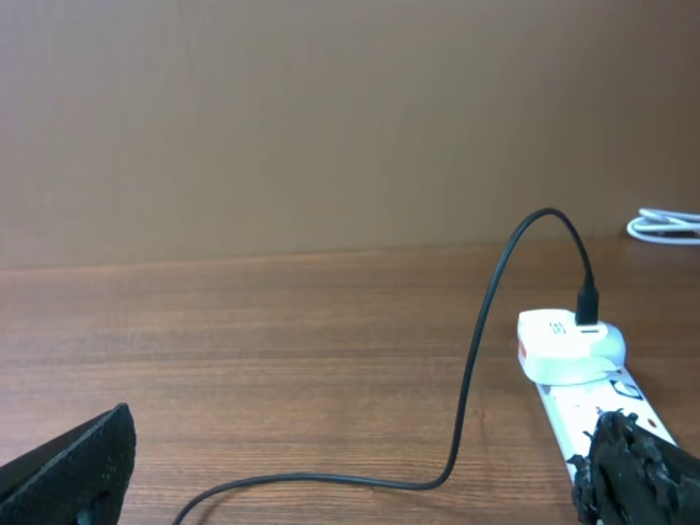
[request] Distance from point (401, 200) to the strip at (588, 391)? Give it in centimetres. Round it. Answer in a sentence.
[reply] Point (401, 200) lies at a distance from the strip at (588, 391) of about 35 centimetres.
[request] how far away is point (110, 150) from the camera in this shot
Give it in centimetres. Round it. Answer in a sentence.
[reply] In this image, the depth of point (110, 150) is roughly 60 centimetres.
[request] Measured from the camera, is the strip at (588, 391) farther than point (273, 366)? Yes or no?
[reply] no
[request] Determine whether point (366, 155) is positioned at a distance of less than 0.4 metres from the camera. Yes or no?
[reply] no
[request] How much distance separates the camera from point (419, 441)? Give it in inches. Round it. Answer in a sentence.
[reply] Relative to the camera, point (419, 441) sits at a depth of 13 inches.
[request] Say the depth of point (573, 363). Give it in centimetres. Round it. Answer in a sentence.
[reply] Point (573, 363) lies at roughly 32 centimetres from the camera.
